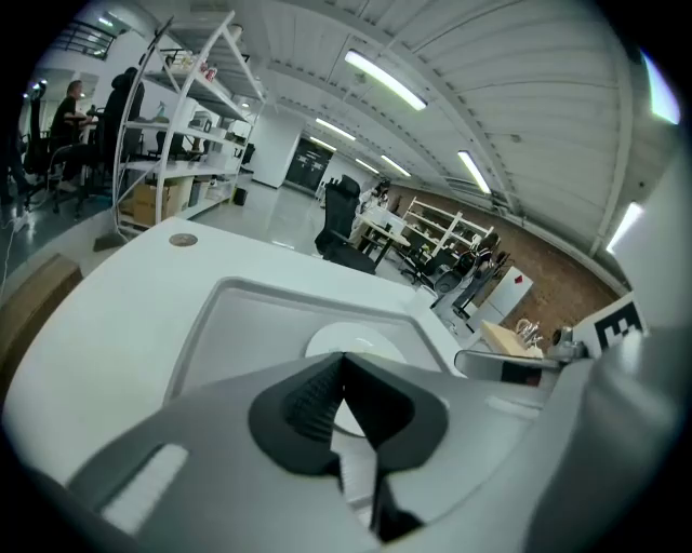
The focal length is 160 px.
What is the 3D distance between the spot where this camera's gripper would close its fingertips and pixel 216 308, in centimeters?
15.8

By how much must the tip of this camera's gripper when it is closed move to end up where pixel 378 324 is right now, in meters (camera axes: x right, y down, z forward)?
(0.052, 0.033, 0.163)

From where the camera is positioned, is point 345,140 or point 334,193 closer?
point 334,193

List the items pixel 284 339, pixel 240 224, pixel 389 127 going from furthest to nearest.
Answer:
pixel 389 127 > pixel 240 224 > pixel 284 339

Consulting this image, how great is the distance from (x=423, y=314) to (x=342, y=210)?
129.3 cm

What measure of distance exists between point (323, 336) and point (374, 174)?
5885 mm

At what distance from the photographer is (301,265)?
353 millimetres

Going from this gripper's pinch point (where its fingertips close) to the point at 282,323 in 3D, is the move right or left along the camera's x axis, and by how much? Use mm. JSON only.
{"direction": "left", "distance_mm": 83}

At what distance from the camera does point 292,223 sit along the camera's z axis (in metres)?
2.892

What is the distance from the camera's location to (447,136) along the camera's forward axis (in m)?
2.026

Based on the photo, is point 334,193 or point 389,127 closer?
point 334,193

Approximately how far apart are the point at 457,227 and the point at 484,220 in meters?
0.658

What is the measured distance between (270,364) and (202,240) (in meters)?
0.280

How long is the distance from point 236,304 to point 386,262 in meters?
3.409

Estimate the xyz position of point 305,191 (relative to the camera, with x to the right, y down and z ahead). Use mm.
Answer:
(-1241, -2655, 4759)

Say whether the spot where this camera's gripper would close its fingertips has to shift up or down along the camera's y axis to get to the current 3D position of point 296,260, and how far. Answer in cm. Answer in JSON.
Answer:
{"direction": "up", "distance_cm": 8.6}

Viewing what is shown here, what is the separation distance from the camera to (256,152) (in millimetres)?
3922

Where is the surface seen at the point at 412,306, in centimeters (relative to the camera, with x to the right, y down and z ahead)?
(17.2, 7.9, 38.9)

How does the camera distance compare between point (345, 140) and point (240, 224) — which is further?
point (345, 140)

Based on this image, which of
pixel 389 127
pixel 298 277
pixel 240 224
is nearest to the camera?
pixel 298 277

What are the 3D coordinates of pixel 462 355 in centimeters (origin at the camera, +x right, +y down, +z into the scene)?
(10.7, 7.4, 12.0)

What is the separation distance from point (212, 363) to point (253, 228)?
230.8 centimetres

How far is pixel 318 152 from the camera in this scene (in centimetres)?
430.8

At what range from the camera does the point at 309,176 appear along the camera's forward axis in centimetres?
463.1

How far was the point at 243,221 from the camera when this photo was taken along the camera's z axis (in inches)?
79.36

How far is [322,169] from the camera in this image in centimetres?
456.2

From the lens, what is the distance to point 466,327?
8.356 feet
